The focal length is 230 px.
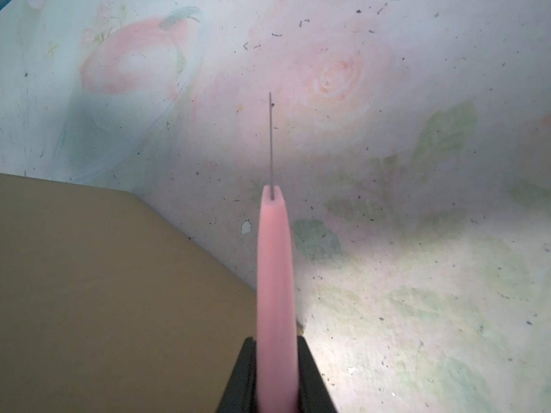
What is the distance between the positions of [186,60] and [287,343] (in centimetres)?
27.7

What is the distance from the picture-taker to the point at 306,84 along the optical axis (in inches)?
8.17

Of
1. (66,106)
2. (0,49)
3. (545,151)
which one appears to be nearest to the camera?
(545,151)

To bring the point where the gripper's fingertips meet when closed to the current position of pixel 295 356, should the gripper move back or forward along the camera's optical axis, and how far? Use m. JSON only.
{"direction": "back", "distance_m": 0.030}

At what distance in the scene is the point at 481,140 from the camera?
16.6cm

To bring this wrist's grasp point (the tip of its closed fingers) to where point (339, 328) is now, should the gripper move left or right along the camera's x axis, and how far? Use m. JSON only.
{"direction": "right", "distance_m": 0.054}

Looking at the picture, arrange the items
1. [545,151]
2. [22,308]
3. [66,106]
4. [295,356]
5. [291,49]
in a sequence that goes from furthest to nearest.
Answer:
[66,106]
[291,49]
[545,151]
[22,308]
[295,356]

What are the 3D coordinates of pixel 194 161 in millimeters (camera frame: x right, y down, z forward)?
(-83, -43, 238)

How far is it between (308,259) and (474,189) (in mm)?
126

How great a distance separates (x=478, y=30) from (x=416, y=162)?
9.5 centimetres

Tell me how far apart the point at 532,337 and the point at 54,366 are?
25.6cm

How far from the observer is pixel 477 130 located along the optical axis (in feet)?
0.549

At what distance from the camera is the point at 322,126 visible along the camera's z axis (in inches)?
7.89

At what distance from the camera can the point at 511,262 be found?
155 millimetres

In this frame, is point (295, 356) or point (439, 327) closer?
point (295, 356)

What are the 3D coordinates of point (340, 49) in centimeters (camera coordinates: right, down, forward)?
(5.4, -12.3, 20.1)

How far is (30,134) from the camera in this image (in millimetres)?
329

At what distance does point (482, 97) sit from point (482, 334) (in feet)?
0.503

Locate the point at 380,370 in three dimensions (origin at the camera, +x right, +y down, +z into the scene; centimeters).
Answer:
(7.9, 11.7, 17.3)

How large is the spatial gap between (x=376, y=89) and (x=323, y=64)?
50 millimetres

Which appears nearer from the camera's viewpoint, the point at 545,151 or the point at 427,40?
the point at 545,151

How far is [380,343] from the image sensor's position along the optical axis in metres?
0.175

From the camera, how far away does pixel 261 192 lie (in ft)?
0.698

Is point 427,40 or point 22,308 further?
point 427,40

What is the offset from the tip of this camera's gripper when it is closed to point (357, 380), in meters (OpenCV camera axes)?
(0.066, 0.073, 0.085)

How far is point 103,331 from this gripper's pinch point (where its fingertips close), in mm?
75

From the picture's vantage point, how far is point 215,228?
22.5 cm
